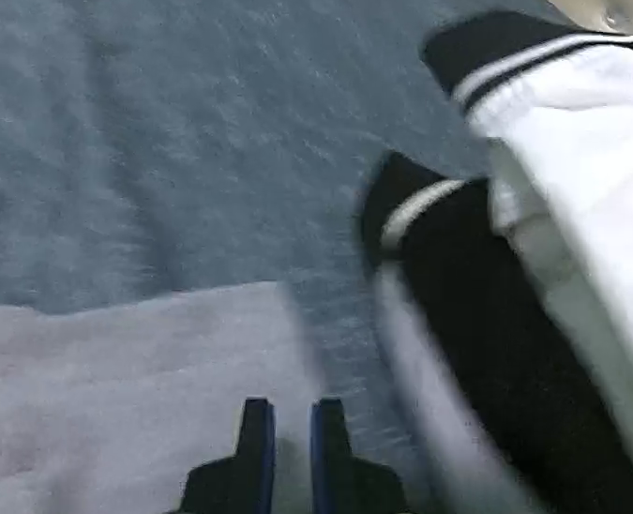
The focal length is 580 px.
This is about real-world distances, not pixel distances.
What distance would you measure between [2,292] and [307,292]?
123 mm

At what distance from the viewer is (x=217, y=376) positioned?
0.16 metres

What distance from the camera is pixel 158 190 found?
25.4 centimetres

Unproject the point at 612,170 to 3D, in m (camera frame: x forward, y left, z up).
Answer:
(0.136, -0.079, 0.023)

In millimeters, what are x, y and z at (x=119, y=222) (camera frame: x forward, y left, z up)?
(236, 85, 15)

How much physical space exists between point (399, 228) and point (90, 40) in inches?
9.68

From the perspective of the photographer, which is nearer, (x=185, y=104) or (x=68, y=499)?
(x=68, y=499)

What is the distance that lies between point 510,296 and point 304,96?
203 mm

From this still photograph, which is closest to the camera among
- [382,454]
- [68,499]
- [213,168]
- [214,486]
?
[214,486]

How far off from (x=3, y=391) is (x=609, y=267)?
0.555 ft

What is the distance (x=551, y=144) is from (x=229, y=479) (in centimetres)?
11.9

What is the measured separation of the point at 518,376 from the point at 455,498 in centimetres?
4.5

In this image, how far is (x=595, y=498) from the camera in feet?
0.42

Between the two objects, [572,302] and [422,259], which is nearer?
[572,302]

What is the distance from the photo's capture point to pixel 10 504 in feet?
0.42

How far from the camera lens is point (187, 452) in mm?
144

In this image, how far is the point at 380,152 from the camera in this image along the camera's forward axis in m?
0.30

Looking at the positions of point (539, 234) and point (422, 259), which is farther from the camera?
point (422, 259)

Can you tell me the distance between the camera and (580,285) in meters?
0.15

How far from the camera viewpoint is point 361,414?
0.20m

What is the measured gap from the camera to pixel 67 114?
0.902 ft

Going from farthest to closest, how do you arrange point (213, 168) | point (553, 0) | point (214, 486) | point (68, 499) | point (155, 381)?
point (553, 0) > point (213, 168) > point (155, 381) > point (68, 499) > point (214, 486)

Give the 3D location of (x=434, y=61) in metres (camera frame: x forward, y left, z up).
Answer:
(0.181, -0.040, 0.065)
